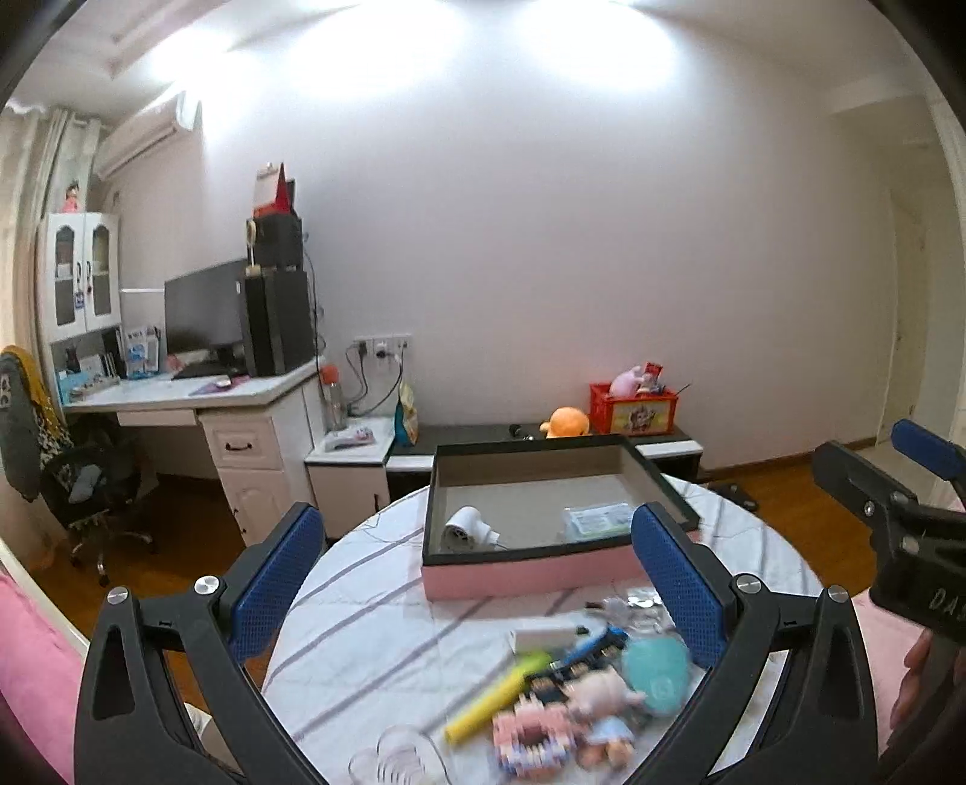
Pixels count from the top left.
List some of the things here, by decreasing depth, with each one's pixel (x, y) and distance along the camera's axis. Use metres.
- pink plush toy: [626, 384], 1.350 m
- red plastic basket: [643, 415], 1.333 m
- orange plush toy: [564, 421], 1.267 m
- black computer monitor: [201, 306], 1.248 m
- pink open box: [523, 490], 0.494 m
- yellow tube: [503, 695], 0.194 m
- teal round pouch: [658, 667], 0.191 m
- pink plush toy: [597, 695], 0.176 m

